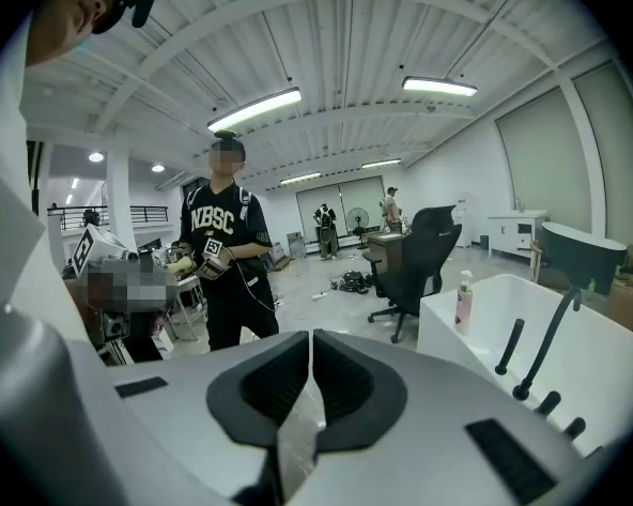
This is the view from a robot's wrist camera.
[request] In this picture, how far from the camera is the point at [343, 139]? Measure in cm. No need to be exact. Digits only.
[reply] 321
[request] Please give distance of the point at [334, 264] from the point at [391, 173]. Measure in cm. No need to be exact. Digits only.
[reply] 392
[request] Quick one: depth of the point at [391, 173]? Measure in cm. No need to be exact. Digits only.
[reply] 515
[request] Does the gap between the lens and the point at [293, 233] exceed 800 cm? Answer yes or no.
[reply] no
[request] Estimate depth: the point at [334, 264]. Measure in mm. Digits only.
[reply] 4210
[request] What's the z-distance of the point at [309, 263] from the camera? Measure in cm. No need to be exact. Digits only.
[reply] 491
